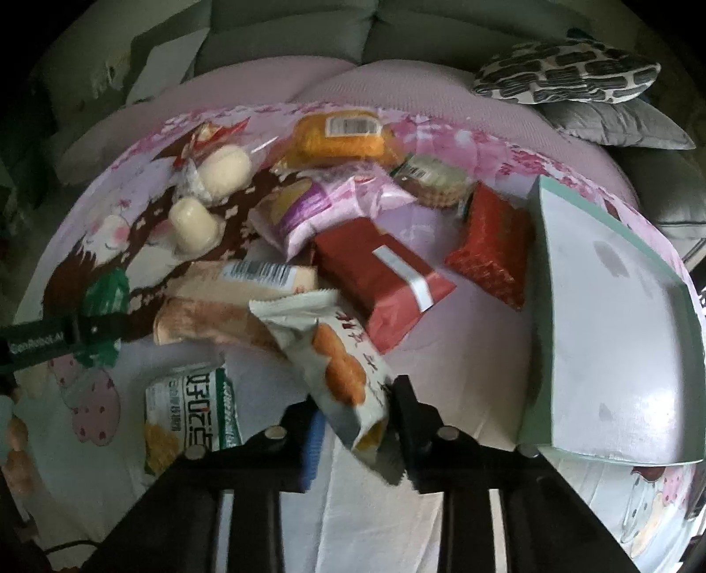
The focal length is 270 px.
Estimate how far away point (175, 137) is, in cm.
27.0
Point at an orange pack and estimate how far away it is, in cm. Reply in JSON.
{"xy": [340, 137], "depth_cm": 18.9}
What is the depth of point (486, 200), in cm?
19.3
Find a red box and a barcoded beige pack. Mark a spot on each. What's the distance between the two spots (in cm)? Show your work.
Red box: at (384, 282), depth ≈ 13.7 cm
Barcoded beige pack: at (238, 291), depth ≈ 12.4 cm
Gap in the image plane ≈ 7.2 cm
Depth gap = 13.7 - 12.4 = 1.3 cm
Total distance = √(gap in the image plane² + depth gap²) = √(7.2² + 1.3²) = 7.3 cm
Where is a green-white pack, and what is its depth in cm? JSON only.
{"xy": [190, 410], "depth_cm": 10.7}
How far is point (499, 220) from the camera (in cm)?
18.2
